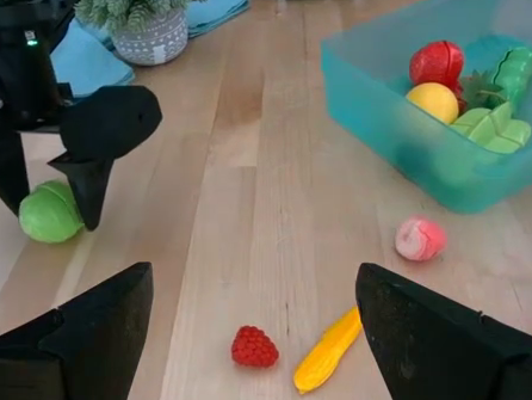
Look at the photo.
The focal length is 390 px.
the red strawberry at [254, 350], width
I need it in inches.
1.0 in
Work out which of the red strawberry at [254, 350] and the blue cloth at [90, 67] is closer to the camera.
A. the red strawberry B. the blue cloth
A
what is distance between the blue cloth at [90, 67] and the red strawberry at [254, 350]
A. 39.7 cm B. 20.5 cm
A
